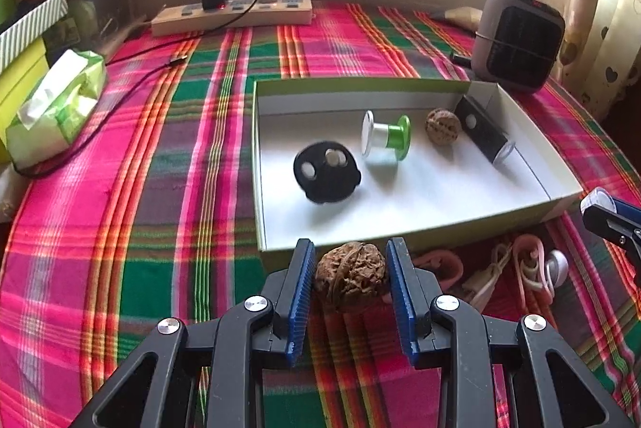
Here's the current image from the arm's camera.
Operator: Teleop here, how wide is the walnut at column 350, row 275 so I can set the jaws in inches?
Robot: 1.1 inches
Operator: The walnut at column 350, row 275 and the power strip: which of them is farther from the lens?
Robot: The power strip
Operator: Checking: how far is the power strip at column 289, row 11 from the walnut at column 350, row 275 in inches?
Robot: 15.3 inches
